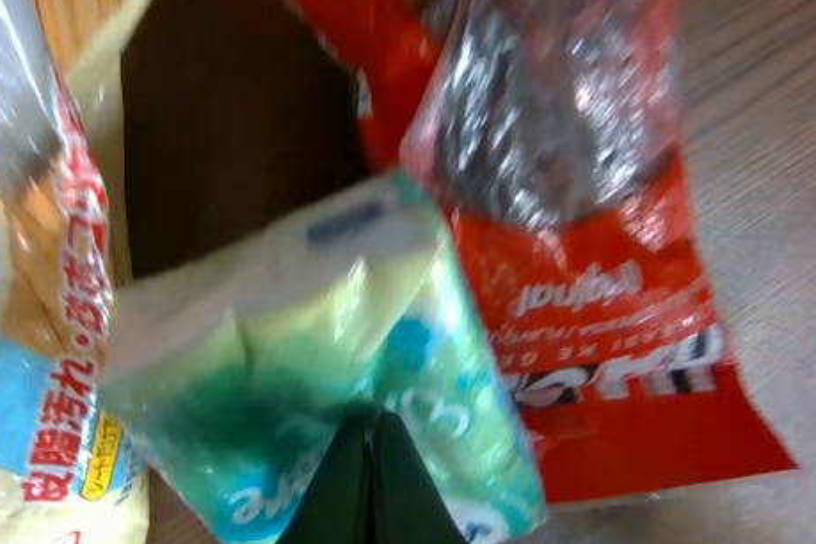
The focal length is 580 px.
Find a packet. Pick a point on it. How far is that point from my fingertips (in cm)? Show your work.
Where the fingertips would meet: pixel (370, 445), depth ≈ 9.5 cm
Packet: pixel (317, 322), depth ≈ 7.9 cm
Ahead = object depth − fingertip depth = 7.9 − 9.5 = -1.6 cm
Right of the fingertips ≈ -0.7 cm
Down from the fingertips ≈ -2.3 cm
Total distance = √(ahead² + right² + down²) = √((-1.6)² + (-0.7)² + (-2.3)²) = 2.9 cm
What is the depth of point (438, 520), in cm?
6.4
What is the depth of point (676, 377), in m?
0.128
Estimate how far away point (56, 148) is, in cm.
10.6
